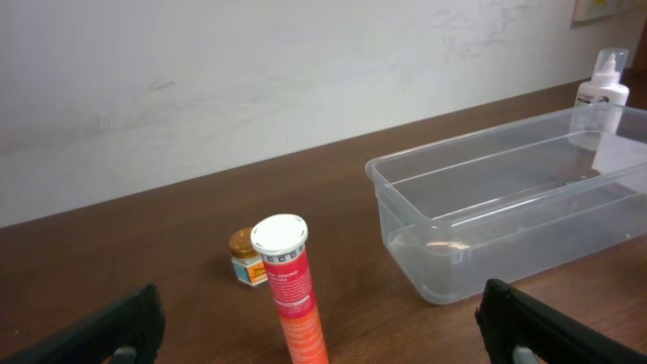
The photo shows the container at (470, 220), relative to the jar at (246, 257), on the right.
The photo shows the white cap at (279, 233), relative to the container at (470, 220), on the left.
Distance to the camera of the white cap at (279, 233), compared with the jar: closer.
